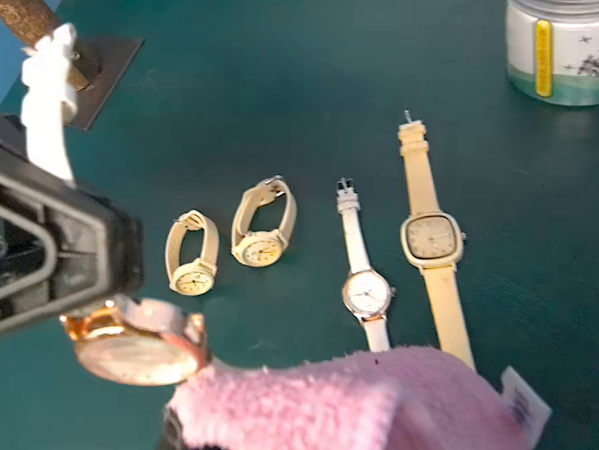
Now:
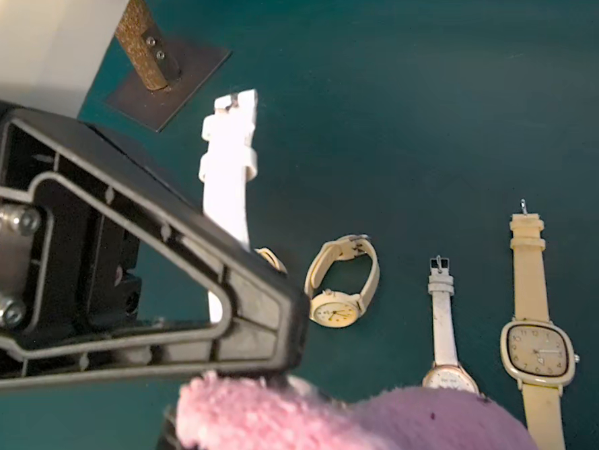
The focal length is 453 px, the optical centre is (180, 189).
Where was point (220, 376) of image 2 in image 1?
moved
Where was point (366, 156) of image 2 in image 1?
[273, 106]
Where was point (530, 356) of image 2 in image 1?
[426, 244]
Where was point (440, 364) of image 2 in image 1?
[355, 272]
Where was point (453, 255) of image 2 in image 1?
[356, 175]
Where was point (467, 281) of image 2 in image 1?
[369, 194]
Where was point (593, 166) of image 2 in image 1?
[461, 67]
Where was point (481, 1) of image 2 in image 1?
out of view
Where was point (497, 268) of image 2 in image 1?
[393, 176]
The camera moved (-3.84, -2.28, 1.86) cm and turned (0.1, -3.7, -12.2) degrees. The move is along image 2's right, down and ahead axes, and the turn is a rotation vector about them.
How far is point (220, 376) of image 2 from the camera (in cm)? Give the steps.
Match in image 1: it moved, so can't triangulate
Depth by eye: about 10.0 cm
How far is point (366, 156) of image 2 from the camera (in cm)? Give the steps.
Match in image 1: (273, 106)
Lens distortion: small
With the camera's turn undone = (273, 106) rotated by (-0.1, 3.7, 12.2) degrees = (319, 130)
Shift in x = 319 - 366 = -47 px
Pixels from centre = 319 - 180 = 139 px
Depth = (focal length * move right - pixels from centre * move ahead) / shift = (453 * (-3.84) - 139 * 1.86) / (-47) = (-1739.52 - 258.54) / (-47) = -1998.06 / (-47) = 42.5 cm
